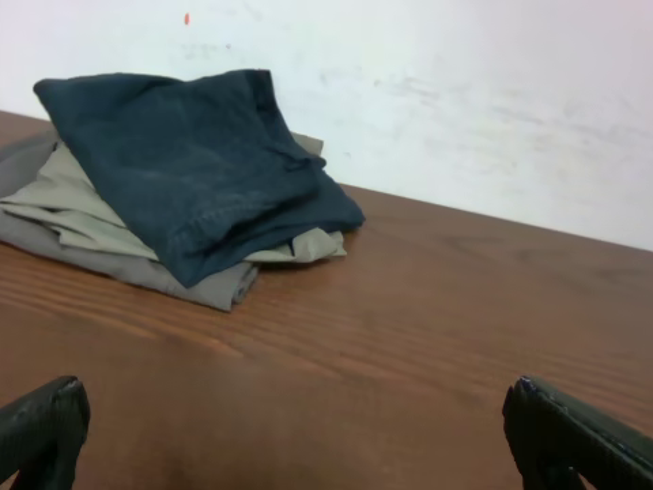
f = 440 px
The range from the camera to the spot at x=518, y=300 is 464 mm.
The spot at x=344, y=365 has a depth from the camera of 331 mm.
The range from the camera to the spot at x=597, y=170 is 594 mm.
